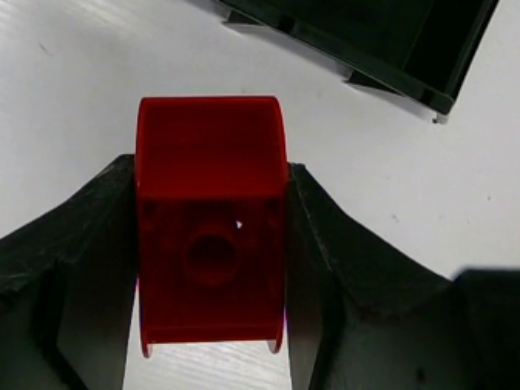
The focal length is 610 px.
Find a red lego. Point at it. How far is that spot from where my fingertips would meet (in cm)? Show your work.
Where the fingertips would meet: at (211, 173), depth ~ 14.9 cm
Red lego: at (210, 153), depth ~ 14.2 cm
Ahead = object depth - fingertip depth = 14.2 - 14.9 = -0.7 cm
Right of the fingertips ~ 0.0 cm
Down from the fingertips ~ -0.5 cm
Straight-line distance = sqrt(ahead**2 + right**2 + down**2) = sqrt((-0.7)**2 + 0.0**2 + (-0.5)**2) = 0.9 cm
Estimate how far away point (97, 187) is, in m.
0.121
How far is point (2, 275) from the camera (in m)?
0.077
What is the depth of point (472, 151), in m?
0.426
